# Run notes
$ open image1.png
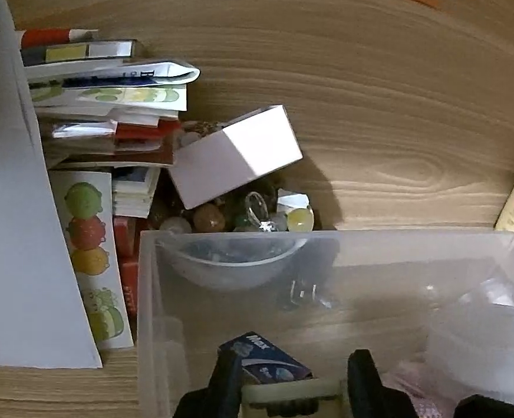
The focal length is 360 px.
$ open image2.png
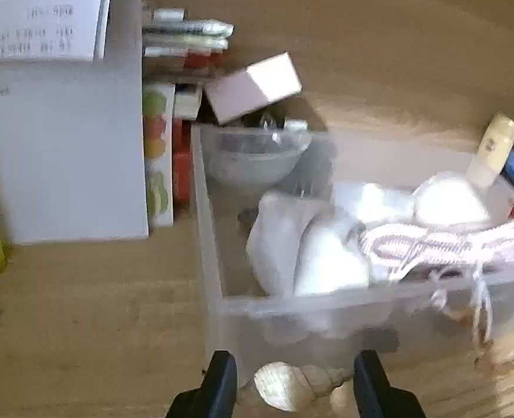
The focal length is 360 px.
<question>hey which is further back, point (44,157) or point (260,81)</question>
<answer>Point (260,81).</answer>
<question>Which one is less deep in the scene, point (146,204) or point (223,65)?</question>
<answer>Point (146,204).</answer>
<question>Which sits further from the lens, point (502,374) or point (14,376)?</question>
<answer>Point (502,374).</answer>
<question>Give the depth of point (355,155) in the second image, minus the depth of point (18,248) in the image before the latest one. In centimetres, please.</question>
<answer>14.8 cm.</answer>
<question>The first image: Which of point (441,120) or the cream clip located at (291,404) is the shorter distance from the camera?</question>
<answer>The cream clip located at (291,404).</answer>
